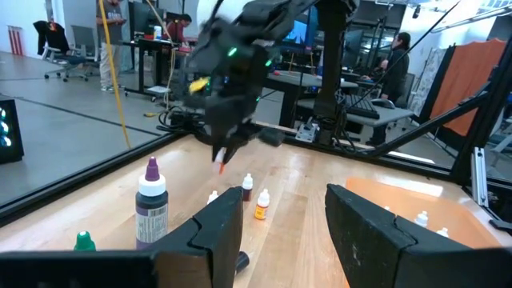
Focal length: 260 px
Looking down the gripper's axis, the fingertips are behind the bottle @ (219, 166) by 34.4 centimetres.
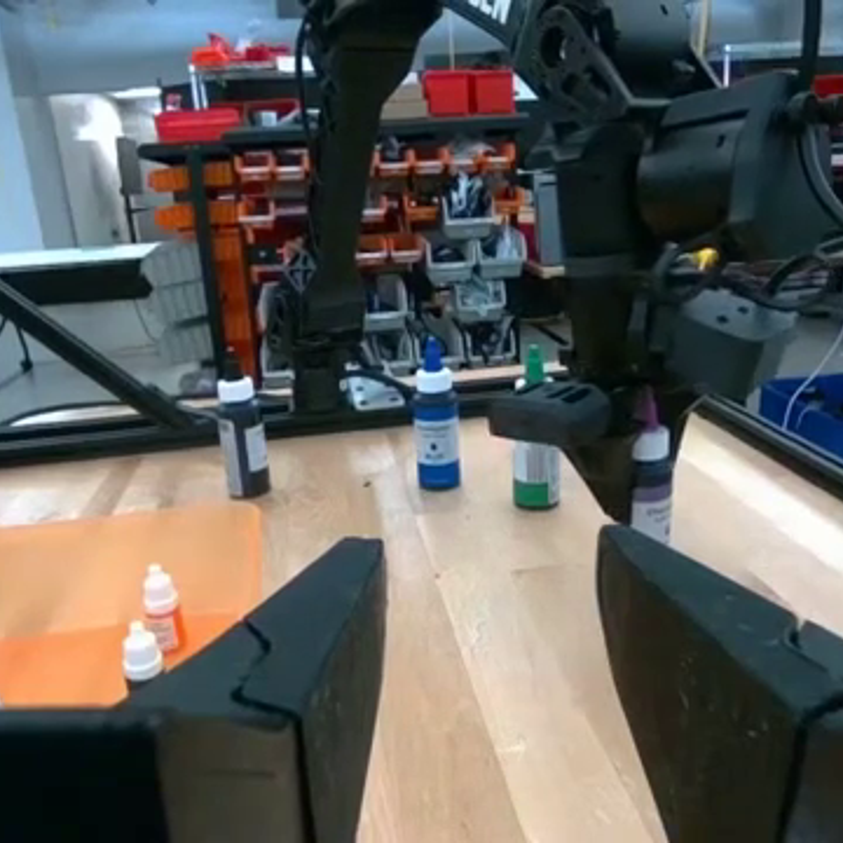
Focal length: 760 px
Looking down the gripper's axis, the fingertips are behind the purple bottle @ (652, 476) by 29.3 centimetres.
